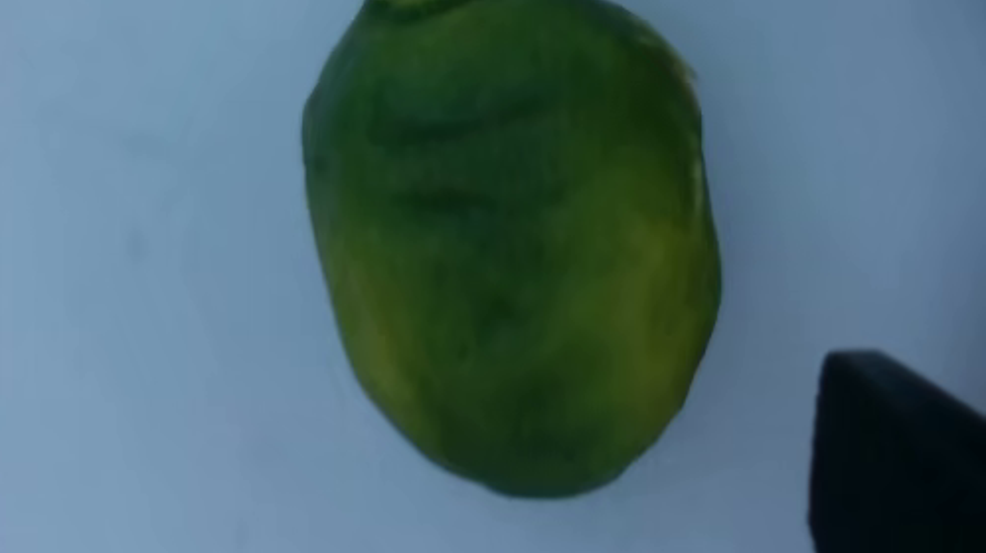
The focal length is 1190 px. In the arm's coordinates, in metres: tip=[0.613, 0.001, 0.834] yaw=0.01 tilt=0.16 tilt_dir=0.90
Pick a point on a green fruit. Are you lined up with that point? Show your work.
Green fruit: pixel (510, 234)
Going straight down, the gripper lands at: (328, 173)
Gap right in the image: about 0.027 m
Gap up in the image: about -0.007 m
Image right, in the arm's axes = (cos(yaw), sin(yaw)) = (cos(0.01), sin(0.01)) = (1.000, 0.010)
Image up, in the arm's axes = (-sin(yaw), cos(yaw)) = (-0.010, 1.000)
Move = gap right * image right + gap up * image up = 0.027 * (1.000, 0.010) + (-0.007) * (-0.010, 1.000) = (0.027, -0.007) m
New position = tip + move = (0.613, 0.001) + (0.027, -0.007) = (0.640, -0.006) m
Distance to move = sqrt(0.027^2 + (-0.007)^2) = 0.028 m
Lined up (within 0.02 m)? 0.028 >= 0.02, so no
